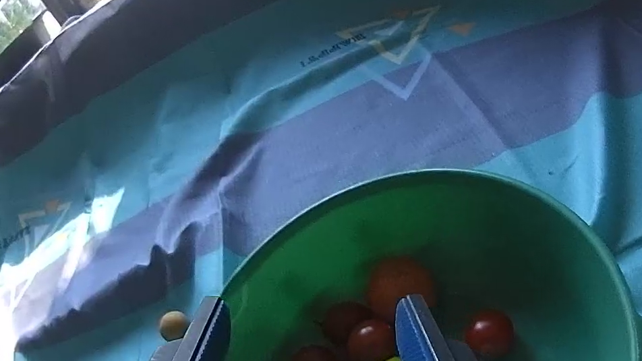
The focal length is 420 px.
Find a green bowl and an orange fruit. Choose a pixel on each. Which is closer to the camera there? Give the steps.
Green bowl: at (608, 274), depth ≈ 13.3 cm
Orange fruit: at (396, 278), depth ≈ 22.8 cm
Depths: 13.3 < 22.8
Closer: green bowl
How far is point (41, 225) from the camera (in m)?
0.567
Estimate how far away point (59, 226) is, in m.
0.539
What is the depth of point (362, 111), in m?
0.394
